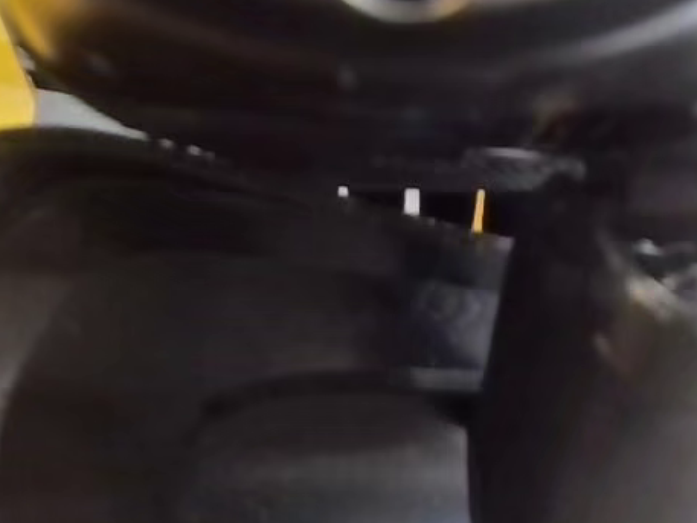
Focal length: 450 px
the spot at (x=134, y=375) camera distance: 0.092 metres
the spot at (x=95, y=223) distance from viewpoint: 0.084 metres
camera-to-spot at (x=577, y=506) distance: 0.055 metres
